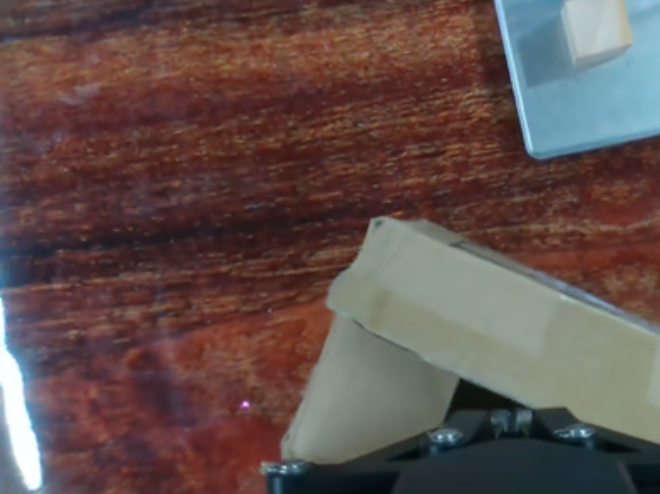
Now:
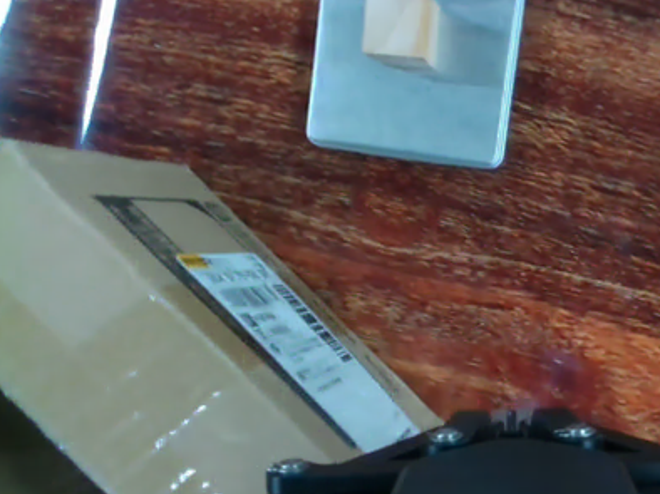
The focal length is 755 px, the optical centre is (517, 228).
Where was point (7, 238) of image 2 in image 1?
[442, 294]
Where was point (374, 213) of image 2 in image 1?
[603, 201]
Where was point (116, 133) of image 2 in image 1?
[350, 214]
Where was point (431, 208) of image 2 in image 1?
[651, 179]
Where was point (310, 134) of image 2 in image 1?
[532, 150]
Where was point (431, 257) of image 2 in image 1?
out of view
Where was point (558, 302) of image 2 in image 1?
out of view
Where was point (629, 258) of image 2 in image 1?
out of view
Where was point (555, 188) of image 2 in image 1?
out of view
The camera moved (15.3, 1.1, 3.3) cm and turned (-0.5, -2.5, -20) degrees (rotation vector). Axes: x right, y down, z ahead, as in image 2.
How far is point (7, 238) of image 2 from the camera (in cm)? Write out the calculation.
Match in image 1: (442, 294)
Lens distortion: small
Corrected for the turn = (442, 294) rotated by (0.5, 2.5, 20) degrees = (458, 263)
Shift in x = 458 - 7 = 451 px
Pixels from centre = 458 - 517 = -59 px
Depth = (focal length * move right - pixels from centre * move ahead) / shift = (755 * 15.3 - (-59) * 3.3) / 451 = (11551.5 - (-194.7)) / 451 = 11746.2 / 451 = 26.0 cm
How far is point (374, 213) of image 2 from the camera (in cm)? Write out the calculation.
Match in image 1: (603, 201)
Lens distortion: small
Corrected for the turn = (603, 201) rotated by (0.5, 2.5, 20) degrees = (641, 231)
Shift in x = 641 - 374 = 267 px
Pixels from centre = 641 - 517 = 124 px
Depth = (focal length * move right - pixels from centre * move ahead) / shift = (755 * 15.3 - 124 * 3.3) / 267 = (11551.5 - 409.2) / 267 = 11142.3 / 267 = 41.7 cm
